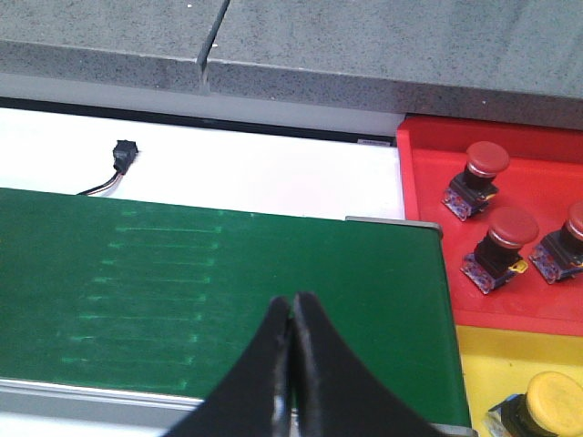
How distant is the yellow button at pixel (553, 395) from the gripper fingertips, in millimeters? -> 234 mm.
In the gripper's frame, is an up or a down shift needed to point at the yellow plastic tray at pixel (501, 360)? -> Down.
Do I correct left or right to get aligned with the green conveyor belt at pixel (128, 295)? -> Left.
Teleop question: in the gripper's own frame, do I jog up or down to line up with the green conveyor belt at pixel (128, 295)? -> Down.
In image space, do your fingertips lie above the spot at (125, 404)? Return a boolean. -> True.
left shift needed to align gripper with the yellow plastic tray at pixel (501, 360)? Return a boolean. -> False
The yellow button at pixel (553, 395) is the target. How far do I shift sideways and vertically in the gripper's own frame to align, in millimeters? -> 155 mm to the right / 130 mm down.
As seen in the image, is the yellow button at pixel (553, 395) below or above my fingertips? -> Below.
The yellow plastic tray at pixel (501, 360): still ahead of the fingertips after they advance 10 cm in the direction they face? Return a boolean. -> True
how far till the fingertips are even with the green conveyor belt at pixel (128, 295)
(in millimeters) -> 171 mm.
